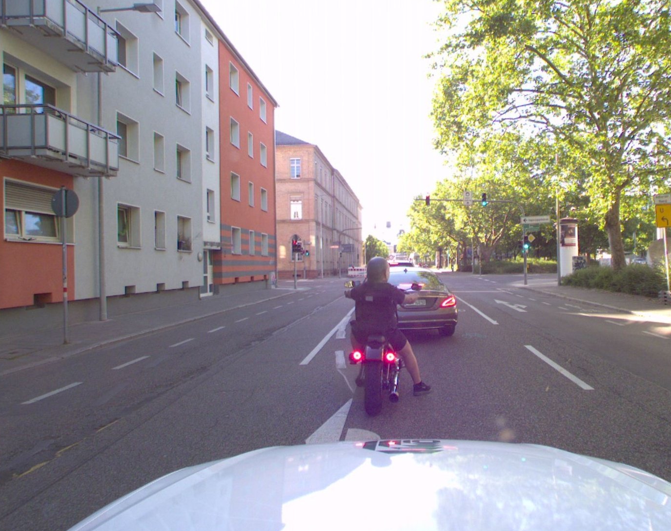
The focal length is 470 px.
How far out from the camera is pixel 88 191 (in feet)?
45.6

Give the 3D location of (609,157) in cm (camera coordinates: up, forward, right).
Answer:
(395, 1631, 1021)

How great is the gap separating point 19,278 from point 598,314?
14.6 meters

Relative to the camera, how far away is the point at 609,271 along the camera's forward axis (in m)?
19.4

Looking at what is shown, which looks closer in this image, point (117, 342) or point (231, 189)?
point (117, 342)

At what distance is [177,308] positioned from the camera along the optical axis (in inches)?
681

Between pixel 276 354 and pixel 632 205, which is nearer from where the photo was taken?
pixel 276 354

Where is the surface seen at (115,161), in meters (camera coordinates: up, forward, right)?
(2.68, 13.15, -5.59)

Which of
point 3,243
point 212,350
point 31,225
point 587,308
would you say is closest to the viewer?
point 212,350

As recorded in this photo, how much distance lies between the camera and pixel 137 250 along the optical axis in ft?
53.2

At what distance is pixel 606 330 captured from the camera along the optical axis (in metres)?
9.70

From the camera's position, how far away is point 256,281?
28860 mm

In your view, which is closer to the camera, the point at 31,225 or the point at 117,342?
the point at 117,342

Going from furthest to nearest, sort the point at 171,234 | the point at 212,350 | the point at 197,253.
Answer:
the point at 197,253, the point at 171,234, the point at 212,350

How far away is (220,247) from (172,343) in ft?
43.0

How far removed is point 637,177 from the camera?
70.0 feet

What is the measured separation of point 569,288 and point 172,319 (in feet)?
60.0

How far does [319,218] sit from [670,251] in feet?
127

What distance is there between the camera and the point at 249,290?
90.3 feet

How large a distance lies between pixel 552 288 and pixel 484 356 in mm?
18203

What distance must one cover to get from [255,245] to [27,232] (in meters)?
16.1

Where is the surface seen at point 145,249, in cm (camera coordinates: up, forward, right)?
(54, 1667, -614)

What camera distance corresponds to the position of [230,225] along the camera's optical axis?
80.2ft
